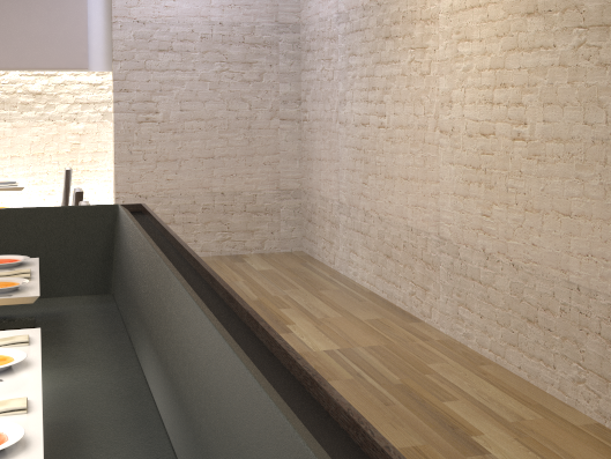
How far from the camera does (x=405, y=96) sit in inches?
307

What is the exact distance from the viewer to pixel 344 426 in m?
2.33

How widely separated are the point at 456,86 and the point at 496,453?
9.21 ft

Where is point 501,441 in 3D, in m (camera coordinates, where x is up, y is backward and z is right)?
(-1.02, -5.02, 0.96)

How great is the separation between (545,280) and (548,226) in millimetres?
311

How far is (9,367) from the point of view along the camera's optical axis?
3620mm

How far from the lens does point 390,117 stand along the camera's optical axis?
815 centimetres

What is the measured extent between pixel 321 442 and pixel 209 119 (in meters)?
8.70

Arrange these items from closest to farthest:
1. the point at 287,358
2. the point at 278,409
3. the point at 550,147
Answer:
the point at 278,409 < the point at 287,358 < the point at 550,147

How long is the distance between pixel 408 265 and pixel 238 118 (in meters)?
3.57

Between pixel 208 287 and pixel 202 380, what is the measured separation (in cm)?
89

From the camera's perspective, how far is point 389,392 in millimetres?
5879

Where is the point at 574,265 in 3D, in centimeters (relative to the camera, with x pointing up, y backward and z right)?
(-19, -539, 143)

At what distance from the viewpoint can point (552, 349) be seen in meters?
5.69

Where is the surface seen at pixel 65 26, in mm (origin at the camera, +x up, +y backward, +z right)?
(2041, -10359, -2401)

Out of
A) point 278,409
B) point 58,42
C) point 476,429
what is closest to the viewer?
point 278,409

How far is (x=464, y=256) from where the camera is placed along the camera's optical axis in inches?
269

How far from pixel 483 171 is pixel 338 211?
133 inches

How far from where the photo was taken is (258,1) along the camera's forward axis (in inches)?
422

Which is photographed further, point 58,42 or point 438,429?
point 58,42

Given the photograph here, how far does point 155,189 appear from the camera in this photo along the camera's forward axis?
10.7m

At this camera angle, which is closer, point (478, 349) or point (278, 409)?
point (278, 409)

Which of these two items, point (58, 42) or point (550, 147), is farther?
point (58, 42)
